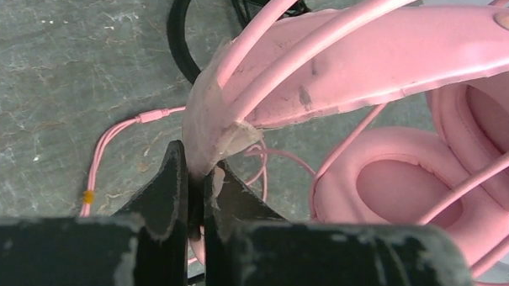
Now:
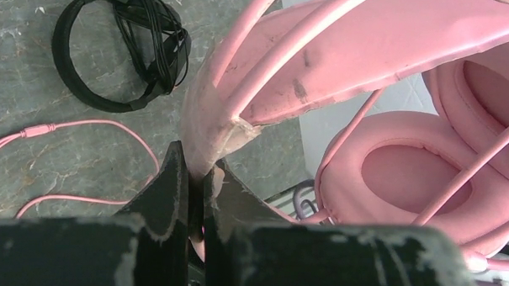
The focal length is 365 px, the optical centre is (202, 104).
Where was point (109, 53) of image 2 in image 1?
[224, 36]
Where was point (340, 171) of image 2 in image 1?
moved
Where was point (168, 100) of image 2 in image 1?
hidden
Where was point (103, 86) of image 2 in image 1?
hidden
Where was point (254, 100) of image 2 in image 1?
moved
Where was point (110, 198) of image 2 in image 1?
hidden
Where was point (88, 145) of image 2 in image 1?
hidden
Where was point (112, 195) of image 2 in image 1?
hidden
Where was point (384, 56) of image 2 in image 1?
moved
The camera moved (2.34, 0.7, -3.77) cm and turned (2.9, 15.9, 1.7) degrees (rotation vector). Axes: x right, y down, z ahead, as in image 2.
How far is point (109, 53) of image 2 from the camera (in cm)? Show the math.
In image 1: (224, 36)
Lens distortion: small
Corrected for the turn = (224, 36) rotated by (-2.9, -15.9, -1.7) degrees = (120, 55)
Shift in x = 120 - 109 = 11 px
Pixels from centre = 120 - 202 = -82 px
Depth = (focal length * move right - pixels from centre * move ahead) / shift = (365 * 2.34 - (-82) * (-3.77)) / 11 = (854.1 - 309.14) / 11 = 544.96 / 11 = 49.5 cm
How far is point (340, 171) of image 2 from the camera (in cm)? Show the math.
In image 1: it moved, so can't triangulate
Depth by eye ≈ 21.8 cm
